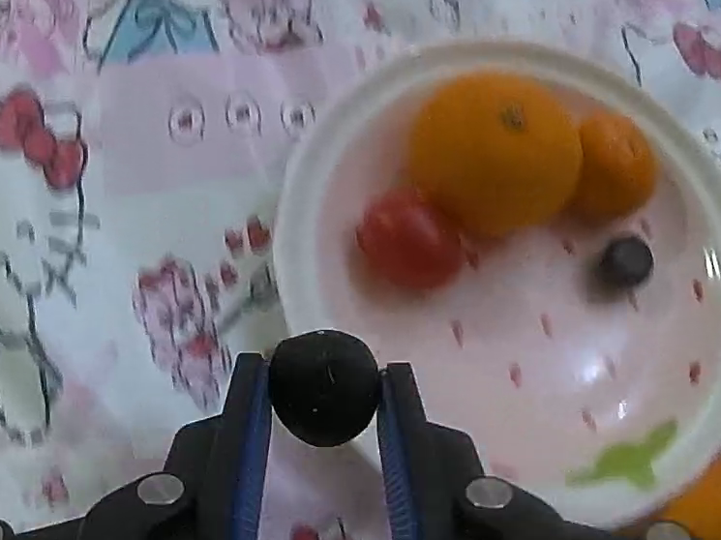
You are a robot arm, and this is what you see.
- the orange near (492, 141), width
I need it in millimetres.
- 62 millimetres
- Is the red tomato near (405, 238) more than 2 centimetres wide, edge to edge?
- Yep
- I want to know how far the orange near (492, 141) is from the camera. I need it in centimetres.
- 19.0 centimetres
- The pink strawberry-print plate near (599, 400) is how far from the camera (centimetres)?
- 20.2 centimetres
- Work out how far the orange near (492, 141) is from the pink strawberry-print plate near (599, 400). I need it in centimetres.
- 10.7 centimetres
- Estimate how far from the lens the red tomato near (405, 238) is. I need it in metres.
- 0.201 metres
